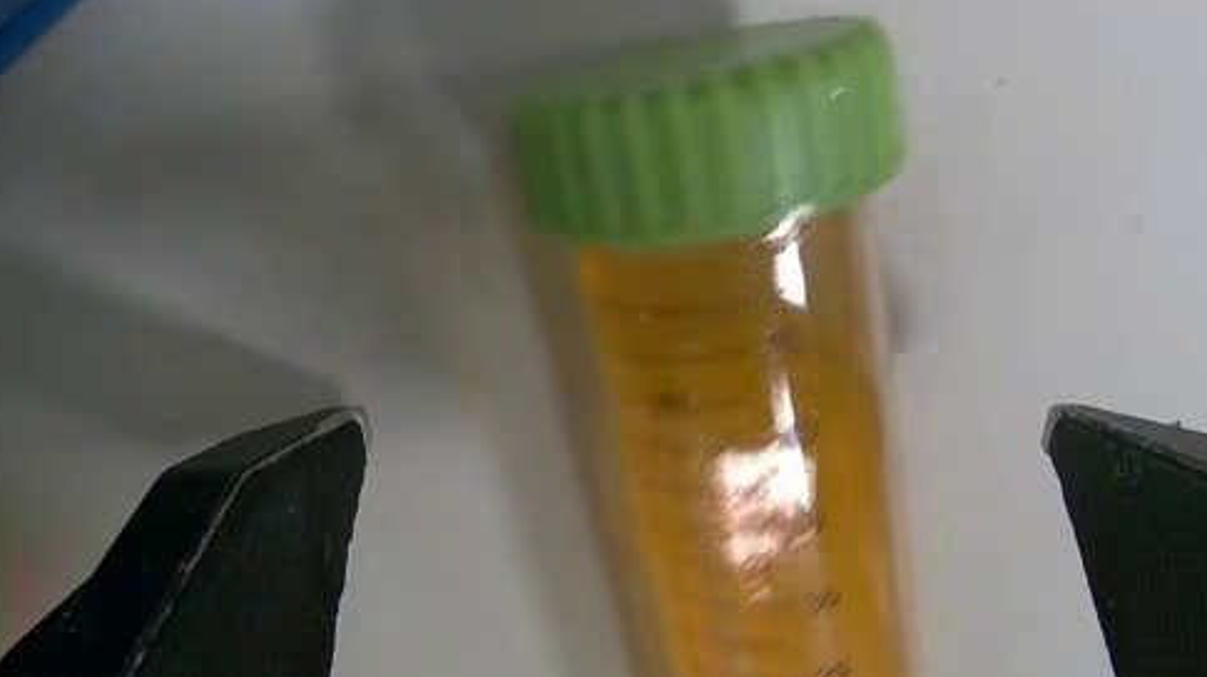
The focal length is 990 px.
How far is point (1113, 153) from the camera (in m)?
0.109
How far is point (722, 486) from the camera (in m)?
0.098
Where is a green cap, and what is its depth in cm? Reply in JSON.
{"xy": [700, 140], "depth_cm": 8.1}
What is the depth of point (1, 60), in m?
0.089
